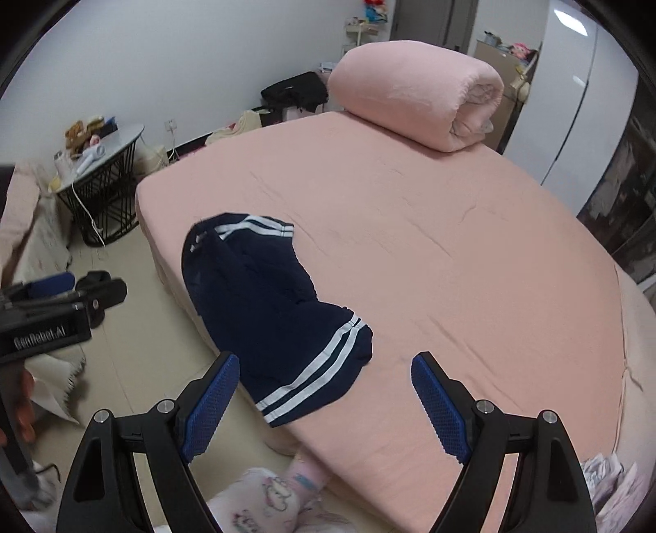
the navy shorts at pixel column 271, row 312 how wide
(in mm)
166 millimetres
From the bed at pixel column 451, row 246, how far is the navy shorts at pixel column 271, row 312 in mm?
334 millimetres
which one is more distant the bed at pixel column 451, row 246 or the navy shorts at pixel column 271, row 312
the bed
